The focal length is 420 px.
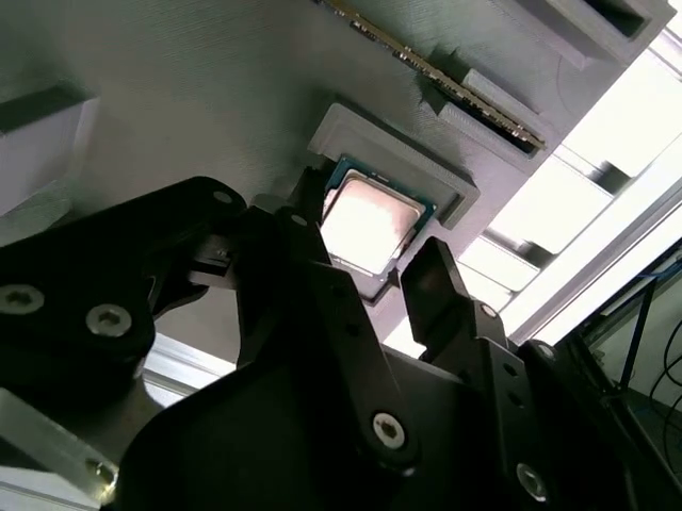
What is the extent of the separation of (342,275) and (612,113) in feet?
0.388

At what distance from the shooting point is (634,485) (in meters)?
0.080

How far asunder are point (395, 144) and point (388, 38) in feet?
0.109

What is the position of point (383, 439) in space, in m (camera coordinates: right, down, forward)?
(0.007, 0.028, 0.063)

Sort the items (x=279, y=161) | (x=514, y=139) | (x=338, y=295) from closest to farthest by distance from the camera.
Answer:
1. (x=338, y=295)
2. (x=514, y=139)
3. (x=279, y=161)

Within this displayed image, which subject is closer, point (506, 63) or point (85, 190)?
point (506, 63)

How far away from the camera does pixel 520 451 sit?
0.072m

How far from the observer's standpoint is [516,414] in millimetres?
81

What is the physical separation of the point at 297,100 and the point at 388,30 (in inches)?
1.39

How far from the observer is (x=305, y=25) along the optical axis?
4.99 inches

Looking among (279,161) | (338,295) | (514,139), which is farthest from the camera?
(279,161)

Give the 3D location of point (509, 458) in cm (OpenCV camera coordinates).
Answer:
(2.8, 3.4, 7.0)

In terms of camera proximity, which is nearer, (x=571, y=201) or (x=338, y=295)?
(x=338, y=295)

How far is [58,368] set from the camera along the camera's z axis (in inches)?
2.41

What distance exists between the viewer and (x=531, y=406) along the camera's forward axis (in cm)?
8.6

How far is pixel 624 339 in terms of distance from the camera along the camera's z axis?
1.134 metres

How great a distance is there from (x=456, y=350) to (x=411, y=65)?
0.266ft

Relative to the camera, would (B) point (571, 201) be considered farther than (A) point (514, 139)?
Yes

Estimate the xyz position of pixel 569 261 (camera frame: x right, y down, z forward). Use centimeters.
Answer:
(9.8, 0.4, 17.9)

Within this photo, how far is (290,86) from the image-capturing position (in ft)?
0.448

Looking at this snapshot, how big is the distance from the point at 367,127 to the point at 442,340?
0.226 ft

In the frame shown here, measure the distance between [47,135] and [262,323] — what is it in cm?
9.0

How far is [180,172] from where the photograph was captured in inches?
6.05
